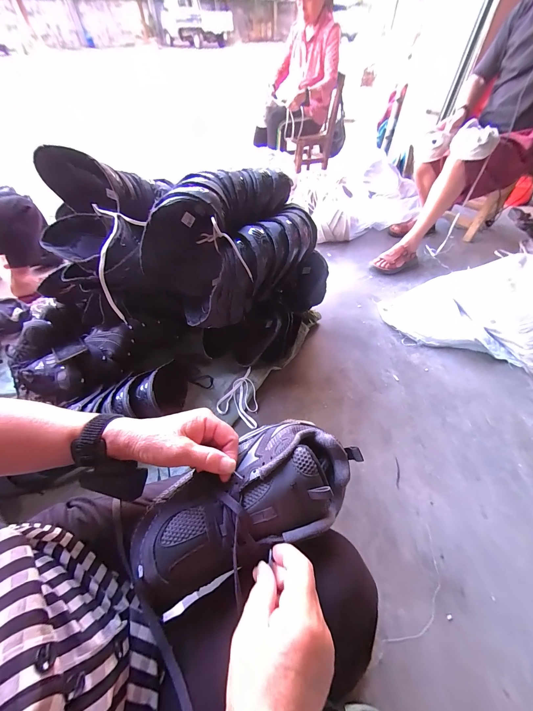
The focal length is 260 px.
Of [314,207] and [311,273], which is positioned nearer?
[311,273]

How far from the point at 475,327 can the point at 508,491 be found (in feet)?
1.94

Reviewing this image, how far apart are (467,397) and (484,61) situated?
5.527 ft

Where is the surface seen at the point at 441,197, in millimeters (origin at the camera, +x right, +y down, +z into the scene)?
(778, -703, 1174)

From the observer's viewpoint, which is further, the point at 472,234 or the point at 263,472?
the point at 472,234

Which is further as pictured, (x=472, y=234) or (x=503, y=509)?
(x=472, y=234)

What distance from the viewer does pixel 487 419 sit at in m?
0.83

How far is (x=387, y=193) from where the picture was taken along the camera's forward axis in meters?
1.56

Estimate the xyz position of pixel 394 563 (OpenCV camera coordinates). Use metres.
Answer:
(0.292, 0.476, 0.604)

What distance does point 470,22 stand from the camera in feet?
4.94

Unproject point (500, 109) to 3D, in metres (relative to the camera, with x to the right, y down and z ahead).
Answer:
(1.033, -1.082, 1.162)

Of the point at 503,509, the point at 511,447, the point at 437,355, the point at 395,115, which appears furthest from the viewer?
the point at 395,115

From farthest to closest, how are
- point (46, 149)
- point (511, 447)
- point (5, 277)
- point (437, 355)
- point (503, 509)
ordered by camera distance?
point (5, 277) → point (437, 355) → point (511, 447) → point (503, 509) → point (46, 149)

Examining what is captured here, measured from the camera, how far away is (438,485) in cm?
71.4

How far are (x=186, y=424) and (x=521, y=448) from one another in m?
0.99

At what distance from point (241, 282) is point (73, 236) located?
47.2cm

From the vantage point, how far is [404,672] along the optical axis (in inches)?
20.24

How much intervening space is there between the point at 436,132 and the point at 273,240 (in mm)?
1055

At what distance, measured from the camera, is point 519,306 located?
0.91 meters

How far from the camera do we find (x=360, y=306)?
116.9cm

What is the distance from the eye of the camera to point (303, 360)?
97.4 cm

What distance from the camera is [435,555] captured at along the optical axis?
0.62 meters

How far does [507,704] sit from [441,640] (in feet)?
0.40
